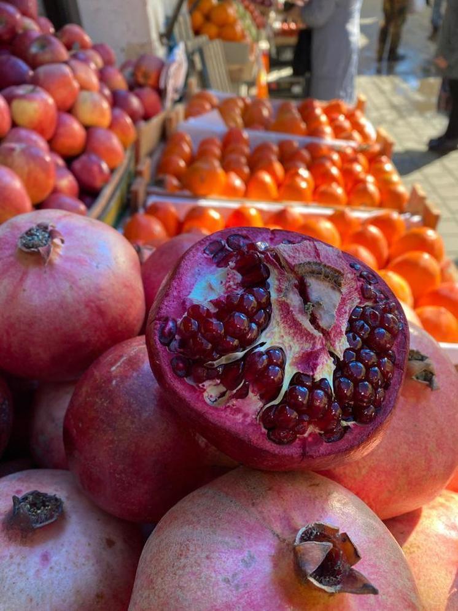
i need the depth for the red apple at x=32, y=108
Around 82.0 centimeters.

Is the distance from the camera to the dried pomegranate calyx at x=329, y=561 greater than the distance to the surface at x=439, y=518? Yes or no?
no

So how far is the red apple at x=32, y=108 from the whole pomegranate at x=271, y=551?
About 61.8 centimeters, straight-line.

Measure the dried pomegranate calyx at x=329, y=561 to the surface at x=439, y=518, straight line.
Best guess: 12.8 centimeters.

Figure out whether the surface at x=428, y=384 or the whole pomegranate at x=271, y=551 is nearer the camera.
The whole pomegranate at x=271, y=551 is in front.

Determine the distance from the surface at x=390, y=332 to the surface at x=334, y=407.
I'd say 4.7 centimeters.

Find the depth of the surface at x=390, y=332.
Around 36.7 centimeters.

